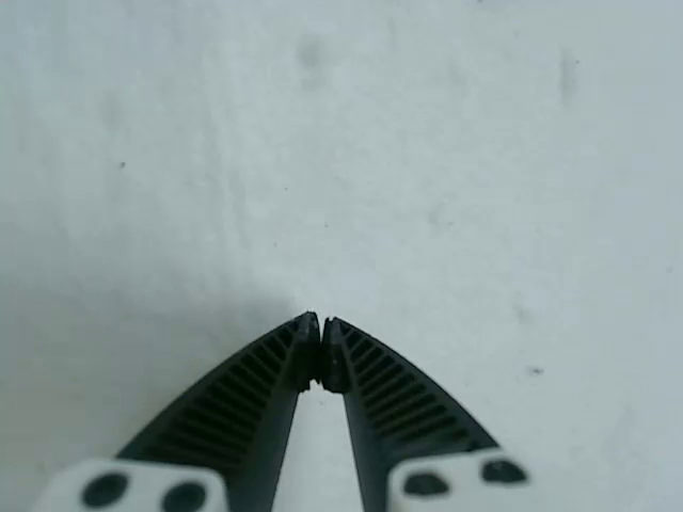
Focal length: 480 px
**which of the surface at <630, 163> and the surface at <153, 190> does the camera see from farther away**
the surface at <630, 163>

**For this image, determine the depth of the surface at <433, 158>.**
18.3 cm

**From this vantage point, how far off is the surface at <16, 242>?**
13.8 cm

**Along the viewing direction, how far away is the surface at <491, 142>?**
19.1 cm

**Range to the surface at <142, 173>?**
14.8 cm

**The surface at <74, 160> closer than 30 cm to the lens?**
yes

**Measure how far the surface at <142, 173> and the surface at <16, 242> are from each other.**
3.9 cm

